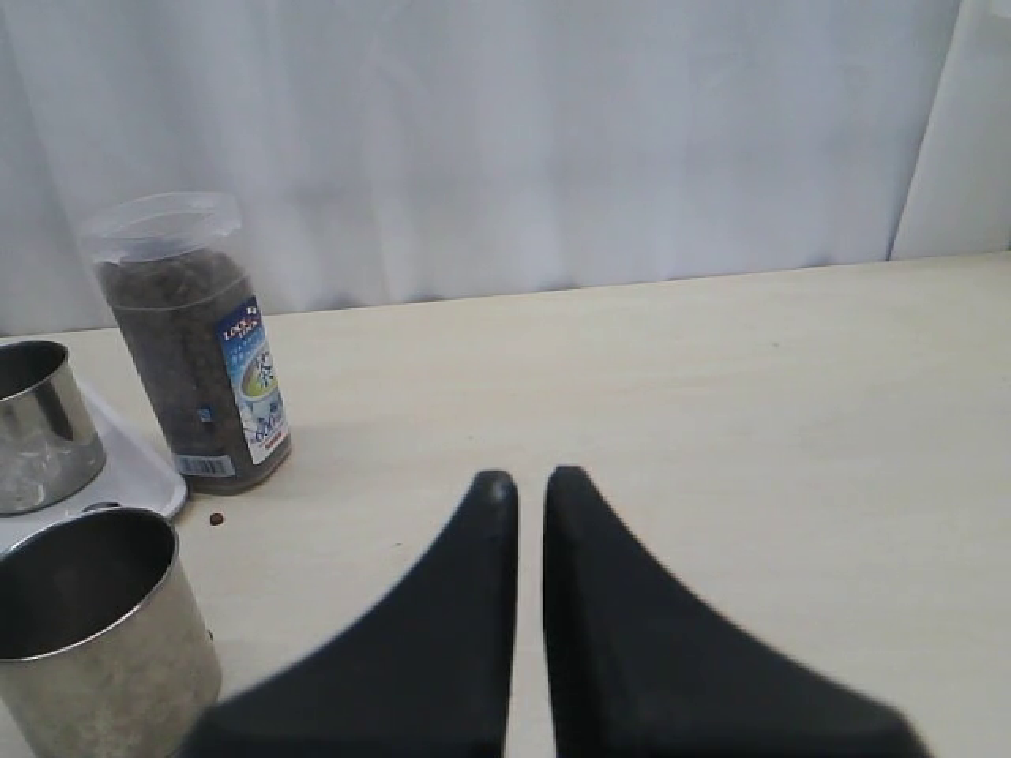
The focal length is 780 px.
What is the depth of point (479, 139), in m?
0.646
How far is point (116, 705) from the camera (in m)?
0.291
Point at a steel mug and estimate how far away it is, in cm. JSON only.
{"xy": [111, 670], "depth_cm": 28.7}
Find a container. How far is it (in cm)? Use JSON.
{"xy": [163, 251], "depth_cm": 40.5}
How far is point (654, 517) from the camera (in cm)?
42.6
